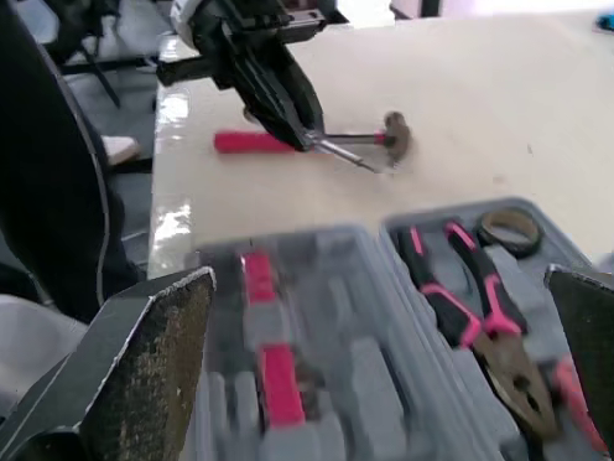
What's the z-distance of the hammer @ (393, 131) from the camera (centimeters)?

43.2 centimeters

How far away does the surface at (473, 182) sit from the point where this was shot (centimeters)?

39.9 centimeters

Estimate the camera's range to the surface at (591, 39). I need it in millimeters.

691 millimeters

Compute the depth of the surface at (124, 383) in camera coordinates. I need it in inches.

2.5 inches

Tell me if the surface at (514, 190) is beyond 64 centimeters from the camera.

no

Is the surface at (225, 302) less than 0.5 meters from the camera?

yes

